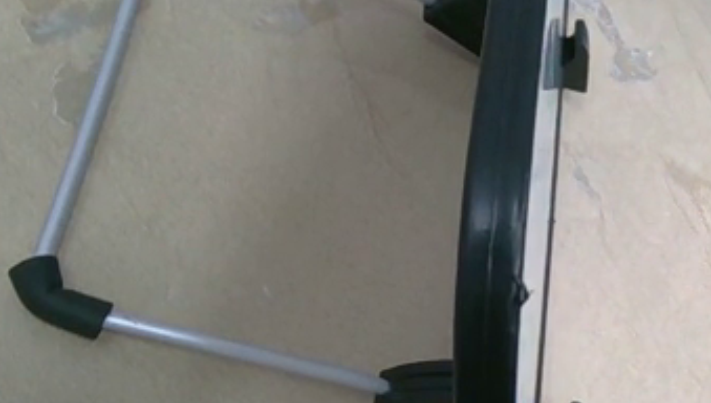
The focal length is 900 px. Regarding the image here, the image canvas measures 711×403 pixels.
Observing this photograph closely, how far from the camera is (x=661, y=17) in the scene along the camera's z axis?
44.9 centimetres

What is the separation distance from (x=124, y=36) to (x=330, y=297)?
99mm

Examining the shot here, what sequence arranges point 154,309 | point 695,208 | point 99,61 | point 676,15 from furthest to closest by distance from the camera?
point 676,15, point 695,208, point 99,61, point 154,309

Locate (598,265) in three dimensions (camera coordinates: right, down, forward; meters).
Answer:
(0.097, 0.025, 0.351)

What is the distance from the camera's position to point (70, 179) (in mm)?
272

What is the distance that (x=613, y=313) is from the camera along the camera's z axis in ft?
1.129

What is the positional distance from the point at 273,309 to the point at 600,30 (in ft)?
0.740

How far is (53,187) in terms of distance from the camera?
270 millimetres

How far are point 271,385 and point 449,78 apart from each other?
0.484ft

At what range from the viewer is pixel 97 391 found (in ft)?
0.818

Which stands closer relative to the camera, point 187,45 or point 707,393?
point 187,45

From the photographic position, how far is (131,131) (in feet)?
0.947

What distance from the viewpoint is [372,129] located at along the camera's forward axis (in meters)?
0.330

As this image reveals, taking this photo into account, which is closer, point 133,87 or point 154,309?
point 154,309

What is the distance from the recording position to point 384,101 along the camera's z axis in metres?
0.337

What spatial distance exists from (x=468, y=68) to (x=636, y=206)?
9.3 centimetres

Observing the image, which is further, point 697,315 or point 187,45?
point 697,315

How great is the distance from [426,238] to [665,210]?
13.1 cm

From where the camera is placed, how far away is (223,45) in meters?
0.317

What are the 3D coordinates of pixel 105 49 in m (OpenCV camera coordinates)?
(-0.070, -0.044, 0.296)

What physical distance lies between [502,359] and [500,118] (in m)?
0.023

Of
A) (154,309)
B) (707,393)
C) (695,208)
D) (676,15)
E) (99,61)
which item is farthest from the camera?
(676,15)

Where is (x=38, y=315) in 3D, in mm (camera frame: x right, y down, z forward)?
(-77, 30, 249)
